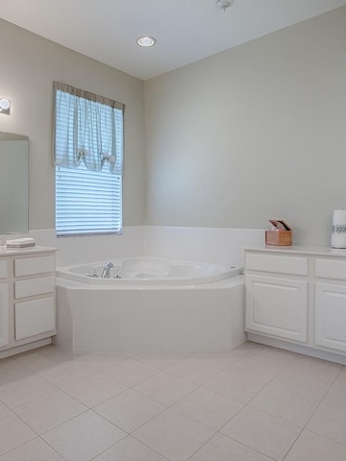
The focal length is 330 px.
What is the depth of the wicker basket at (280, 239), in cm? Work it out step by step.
Edges: (264, 237), (292, 237)
Actual size ≈ 22.8 cm
Size in the image = 292 - 264 = 28 px
Depth = focal length * actual size / size in the image = 330 * 22.8 / 28 = 268.7 cm
